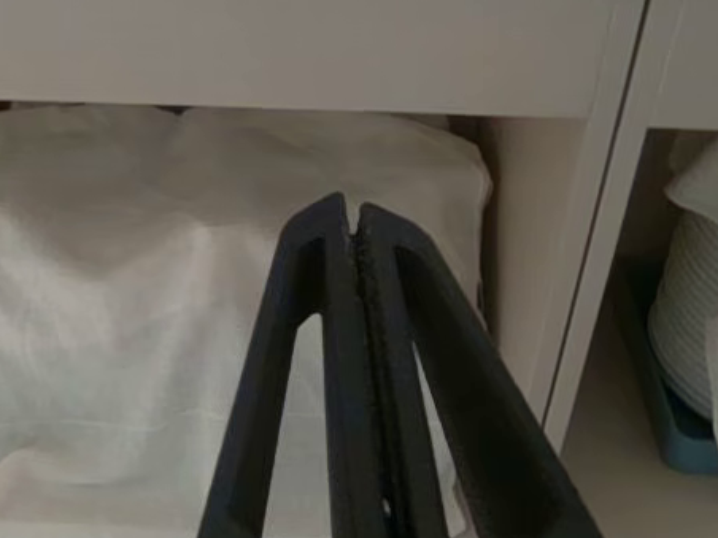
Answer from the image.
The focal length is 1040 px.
deeper of pixel column 57, row 243 and pixel column 226, row 54 ... pixel column 57, row 243
pixel column 19, row 459 observed depth ... 82.4 centimetres
pixel column 97, row 470 / pixel column 127, row 384 distance ... 7.8 centimetres
which farther pixel column 164, row 62 or pixel column 97, row 470 ... pixel column 97, row 470
direct distance pixel column 57, row 243–pixel column 226, row 54 ... 28.7 centimetres
camera range to pixel column 293, row 526 ... 77.1 centimetres
lens-to-pixel column 127, row 384 distance ... 79.5 centimetres
